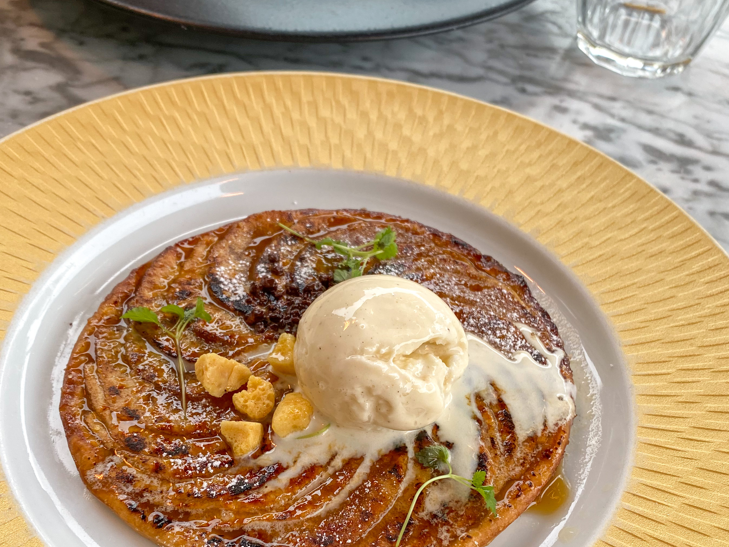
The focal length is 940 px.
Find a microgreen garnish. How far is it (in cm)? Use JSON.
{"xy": [354, 252], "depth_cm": 31.5}
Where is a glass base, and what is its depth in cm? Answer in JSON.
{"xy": [627, 61], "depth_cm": 44.0}
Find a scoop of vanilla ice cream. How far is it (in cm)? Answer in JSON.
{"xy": [379, 352], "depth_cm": 27.6}
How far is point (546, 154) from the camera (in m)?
0.34
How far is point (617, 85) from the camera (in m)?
0.43
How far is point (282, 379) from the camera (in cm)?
29.6
